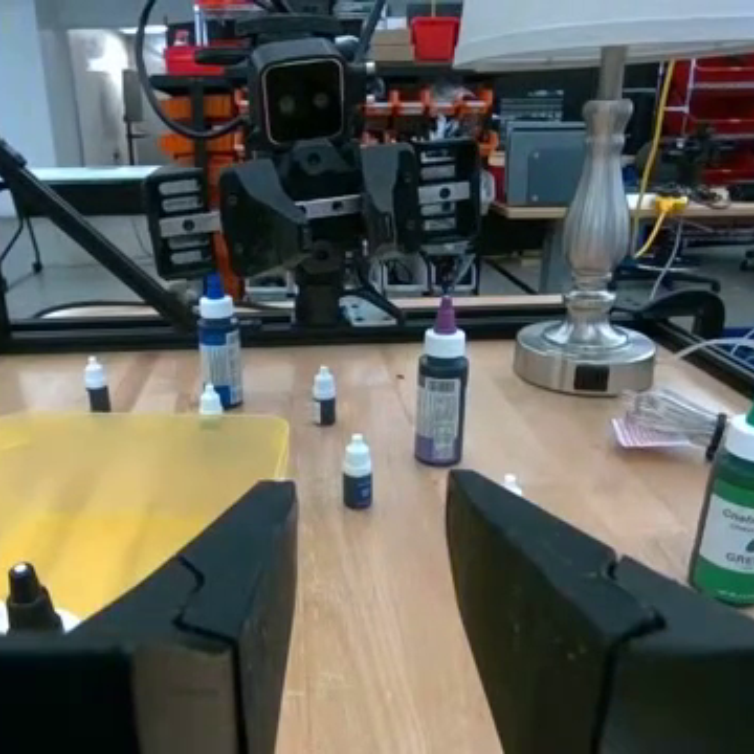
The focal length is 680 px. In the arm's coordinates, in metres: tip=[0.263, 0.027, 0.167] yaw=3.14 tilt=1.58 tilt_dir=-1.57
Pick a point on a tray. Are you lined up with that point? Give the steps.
Tray: pixel (55, 503)
Where the gripper would land if lowered straight down: below the picture
Gap right in the picture ≈ -0.179 m
Gap up in the picture ≈ 0.286 m
Picture right, in the arm's axes = (cos(yaw), sin(yaw)) = (cos(3.14), sin(3.14)) = (-1.000, 0.002)
Picture up, in the arm's axes = (-sin(yaw), cos(yaw)) = (-0.002, -1.000)
Move = gap right × picture right + gap up × picture up = -0.179 × (-1.000, 0.002) + 0.286 × (-0.002, -1.000) = (0.178, -0.286) m
Goal = tip + move = (0.263, 0.027) + (0.178, -0.286) = (0.441, -0.259) m
Distance to move = √(0.178² + (-0.286)²) = 0.337 m
Lined up (within 0.02 m)? 0.337 ≥ 0.02, so no
